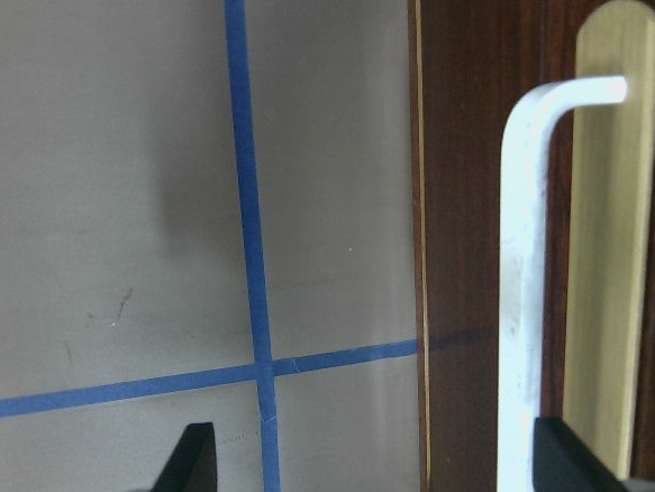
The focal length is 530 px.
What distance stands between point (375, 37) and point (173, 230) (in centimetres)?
15.2

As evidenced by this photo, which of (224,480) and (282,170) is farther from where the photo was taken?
(224,480)

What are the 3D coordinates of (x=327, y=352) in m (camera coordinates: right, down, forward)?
(0.000, 0.065, 0.324)

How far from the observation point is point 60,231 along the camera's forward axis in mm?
271

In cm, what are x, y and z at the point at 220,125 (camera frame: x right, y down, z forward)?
(-5.6, -6.3, 27.7)

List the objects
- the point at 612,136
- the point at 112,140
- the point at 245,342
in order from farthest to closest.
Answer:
1. the point at 245,342
2. the point at 112,140
3. the point at 612,136

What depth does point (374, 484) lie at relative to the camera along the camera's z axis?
1.170ft

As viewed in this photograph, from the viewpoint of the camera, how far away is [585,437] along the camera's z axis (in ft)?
0.61

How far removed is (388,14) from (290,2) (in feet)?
0.18

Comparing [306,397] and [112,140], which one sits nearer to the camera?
[112,140]

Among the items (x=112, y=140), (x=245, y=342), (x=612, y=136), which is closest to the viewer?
(x=612, y=136)

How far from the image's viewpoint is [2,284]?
0.27 m

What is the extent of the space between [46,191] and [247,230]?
0.10 m

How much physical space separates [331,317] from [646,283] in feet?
0.62

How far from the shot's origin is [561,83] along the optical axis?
0.508 feet

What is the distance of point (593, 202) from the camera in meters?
0.17

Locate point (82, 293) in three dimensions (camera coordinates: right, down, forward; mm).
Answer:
(-130, 25, 280)

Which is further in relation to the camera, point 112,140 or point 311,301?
point 311,301

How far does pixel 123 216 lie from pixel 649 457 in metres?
0.25

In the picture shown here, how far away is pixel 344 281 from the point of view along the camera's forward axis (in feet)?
1.03

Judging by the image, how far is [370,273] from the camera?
318mm

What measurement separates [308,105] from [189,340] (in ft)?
0.49

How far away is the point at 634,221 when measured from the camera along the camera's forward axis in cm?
15.4
